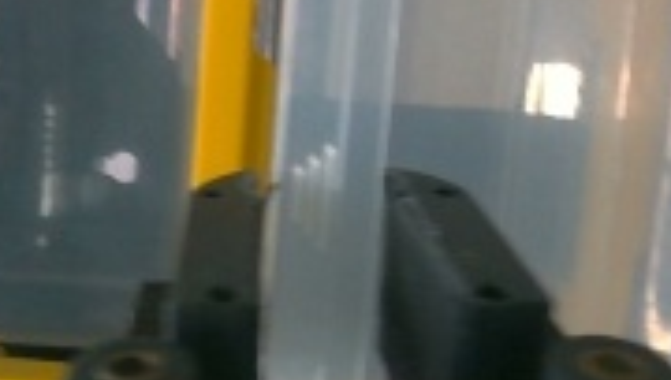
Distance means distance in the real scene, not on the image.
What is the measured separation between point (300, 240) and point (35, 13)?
130 mm

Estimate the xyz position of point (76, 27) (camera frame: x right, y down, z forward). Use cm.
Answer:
(-6.3, -3.9, 19.0)

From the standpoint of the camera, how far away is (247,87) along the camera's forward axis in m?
0.185

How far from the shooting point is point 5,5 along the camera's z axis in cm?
18.7

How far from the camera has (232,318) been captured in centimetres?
7.5

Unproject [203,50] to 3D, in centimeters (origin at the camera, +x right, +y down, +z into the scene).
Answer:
(-3.1, -3.2, 18.5)

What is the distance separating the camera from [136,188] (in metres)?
0.195

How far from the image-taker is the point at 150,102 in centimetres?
19.2

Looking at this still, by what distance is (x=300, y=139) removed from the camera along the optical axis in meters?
0.087

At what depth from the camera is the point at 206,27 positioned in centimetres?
18.3

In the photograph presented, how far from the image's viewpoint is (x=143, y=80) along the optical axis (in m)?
0.192

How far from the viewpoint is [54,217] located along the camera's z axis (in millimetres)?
195

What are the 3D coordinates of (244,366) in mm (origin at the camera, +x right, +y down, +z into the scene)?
(-9, 17, 76)

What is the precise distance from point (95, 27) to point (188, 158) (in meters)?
0.039

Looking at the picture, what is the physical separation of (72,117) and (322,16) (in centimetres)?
12.5
